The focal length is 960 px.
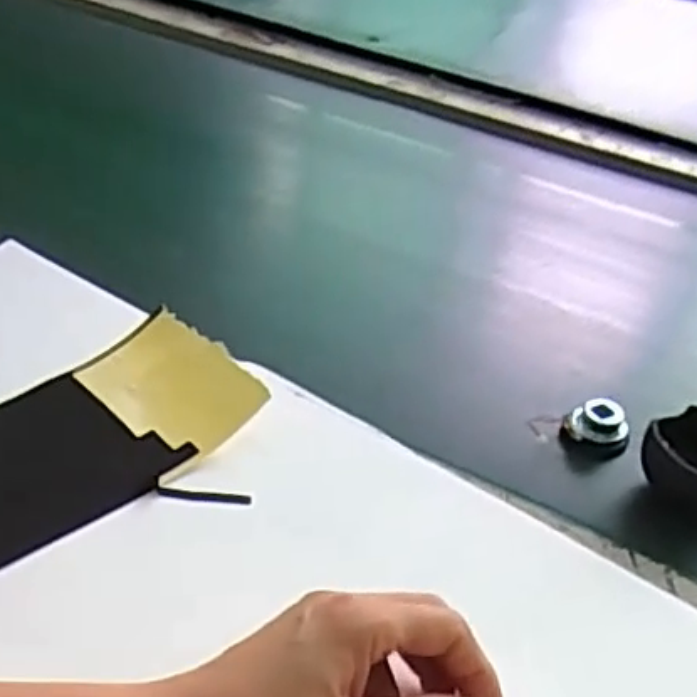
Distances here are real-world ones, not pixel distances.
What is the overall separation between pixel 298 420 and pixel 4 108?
0.593 m

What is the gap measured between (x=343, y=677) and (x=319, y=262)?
18.25 inches

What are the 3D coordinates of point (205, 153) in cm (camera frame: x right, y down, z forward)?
(-13.4, -17.7, 90.9)

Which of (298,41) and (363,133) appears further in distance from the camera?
(298,41)

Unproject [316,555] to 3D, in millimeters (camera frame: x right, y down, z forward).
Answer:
(-16, 106, 487)

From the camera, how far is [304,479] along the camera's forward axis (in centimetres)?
50.0

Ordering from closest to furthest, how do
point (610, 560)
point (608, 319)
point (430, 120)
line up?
point (610, 560) < point (608, 319) < point (430, 120)

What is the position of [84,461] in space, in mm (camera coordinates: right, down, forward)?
(-142, 60, 499)

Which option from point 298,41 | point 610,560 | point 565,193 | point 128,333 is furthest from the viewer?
point 298,41

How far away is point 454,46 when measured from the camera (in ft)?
3.722

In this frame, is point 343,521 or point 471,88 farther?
point 471,88

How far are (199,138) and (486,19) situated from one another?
16.28 inches

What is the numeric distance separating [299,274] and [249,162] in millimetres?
148

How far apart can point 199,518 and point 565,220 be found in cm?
41.9

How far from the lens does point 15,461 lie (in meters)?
0.496

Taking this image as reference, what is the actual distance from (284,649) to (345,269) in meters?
0.448

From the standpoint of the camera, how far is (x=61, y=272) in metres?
0.638

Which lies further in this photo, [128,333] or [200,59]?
[200,59]

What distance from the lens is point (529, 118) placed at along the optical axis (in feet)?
3.001

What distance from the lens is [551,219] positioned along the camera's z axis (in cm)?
78.3

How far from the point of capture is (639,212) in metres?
0.804

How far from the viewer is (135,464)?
497 mm

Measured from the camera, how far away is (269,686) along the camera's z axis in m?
0.337
